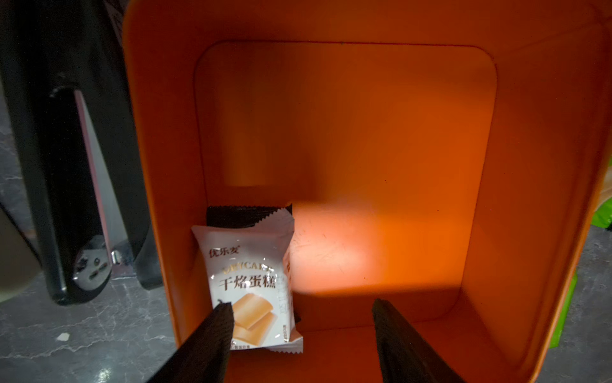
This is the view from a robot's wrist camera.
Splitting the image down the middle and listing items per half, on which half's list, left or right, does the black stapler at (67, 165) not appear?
right
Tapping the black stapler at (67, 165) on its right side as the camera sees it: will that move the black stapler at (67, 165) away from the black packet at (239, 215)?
yes
